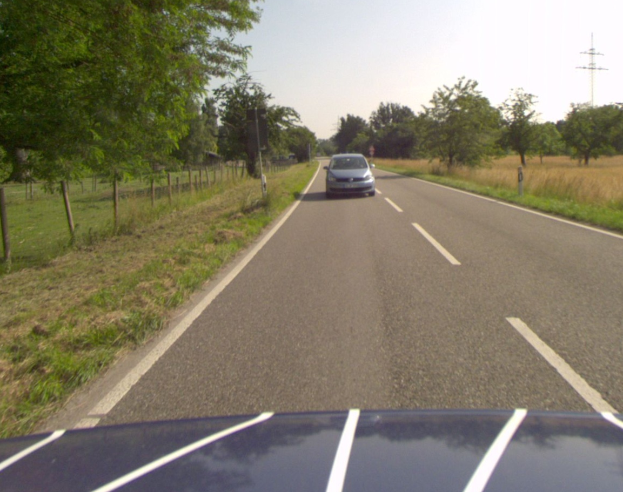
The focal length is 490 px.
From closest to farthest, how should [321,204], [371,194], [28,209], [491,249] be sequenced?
1. [491,249]
2. [321,204]
3. [371,194]
4. [28,209]

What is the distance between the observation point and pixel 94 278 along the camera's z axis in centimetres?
844

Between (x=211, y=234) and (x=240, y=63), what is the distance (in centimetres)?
388

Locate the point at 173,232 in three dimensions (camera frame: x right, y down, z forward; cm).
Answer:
(-342, -40, 1292)

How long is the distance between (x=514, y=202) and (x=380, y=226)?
488cm

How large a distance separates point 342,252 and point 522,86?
42.7 m

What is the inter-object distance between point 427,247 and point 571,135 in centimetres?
4877

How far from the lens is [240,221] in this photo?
12.1 meters

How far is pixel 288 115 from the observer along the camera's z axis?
3388 centimetres

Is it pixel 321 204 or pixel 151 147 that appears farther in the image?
pixel 321 204

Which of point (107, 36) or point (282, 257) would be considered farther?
point (282, 257)

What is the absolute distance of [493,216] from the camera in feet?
37.5

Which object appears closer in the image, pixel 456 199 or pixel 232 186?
pixel 456 199

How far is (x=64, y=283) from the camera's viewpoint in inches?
323

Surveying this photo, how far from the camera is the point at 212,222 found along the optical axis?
14.2 metres

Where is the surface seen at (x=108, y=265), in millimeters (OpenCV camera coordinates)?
(-3666, 305, 9581)

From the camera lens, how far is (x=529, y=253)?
24.4 ft

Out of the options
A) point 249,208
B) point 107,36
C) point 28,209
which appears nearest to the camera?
point 107,36

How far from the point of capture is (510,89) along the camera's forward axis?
44142mm

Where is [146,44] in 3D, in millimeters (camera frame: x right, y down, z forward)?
(-2108, -2597, 6206)

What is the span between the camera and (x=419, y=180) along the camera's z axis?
24.1m

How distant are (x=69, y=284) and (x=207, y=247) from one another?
2.15 m

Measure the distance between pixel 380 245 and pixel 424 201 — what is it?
272 inches
